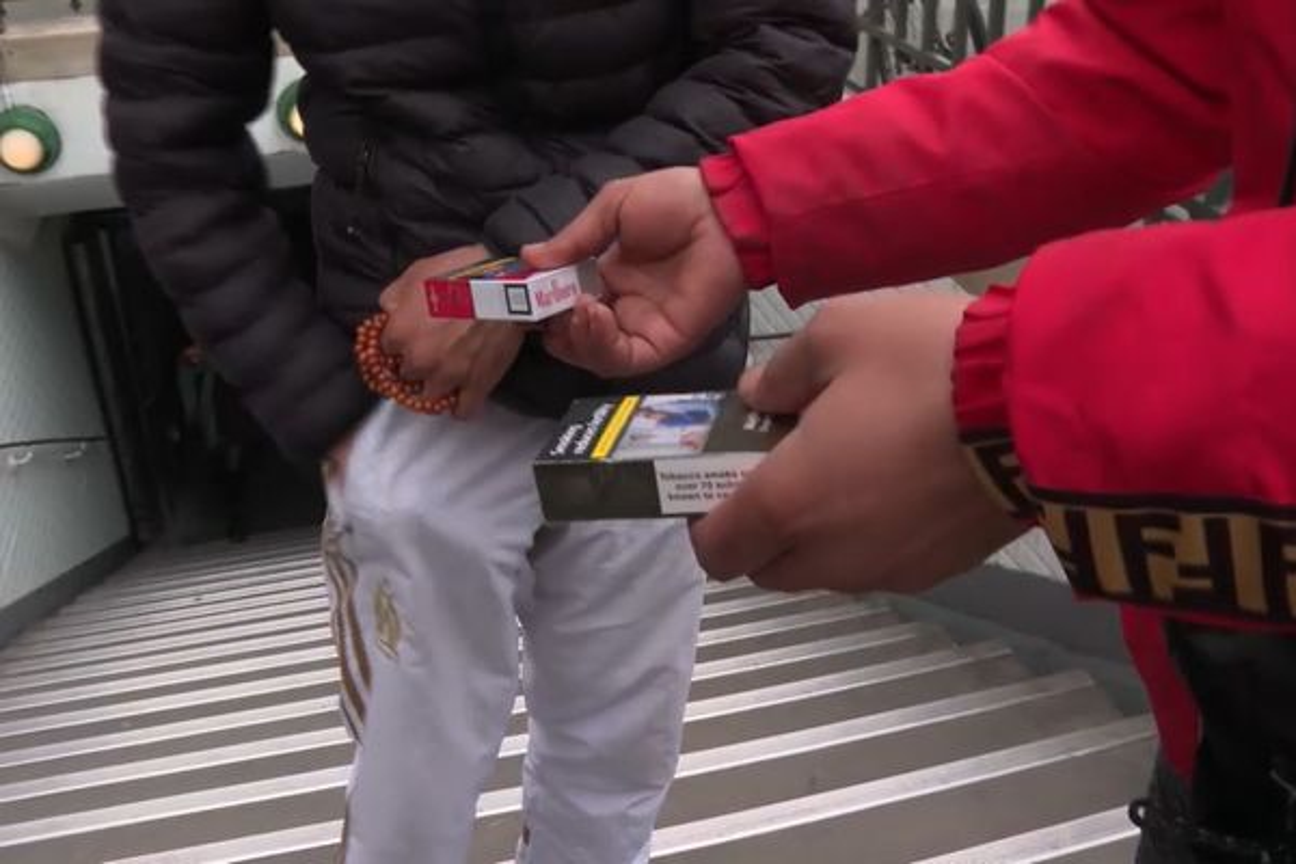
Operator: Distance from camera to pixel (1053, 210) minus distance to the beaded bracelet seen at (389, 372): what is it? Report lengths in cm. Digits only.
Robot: -16.8
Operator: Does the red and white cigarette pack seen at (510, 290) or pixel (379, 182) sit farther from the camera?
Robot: pixel (379, 182)
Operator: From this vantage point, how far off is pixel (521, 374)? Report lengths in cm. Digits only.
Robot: 84.1
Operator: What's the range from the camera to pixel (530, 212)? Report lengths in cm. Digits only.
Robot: 80.7
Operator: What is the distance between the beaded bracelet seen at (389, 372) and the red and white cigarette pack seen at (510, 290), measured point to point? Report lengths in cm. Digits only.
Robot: 13.9
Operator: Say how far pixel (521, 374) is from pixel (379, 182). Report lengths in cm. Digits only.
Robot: 10.4
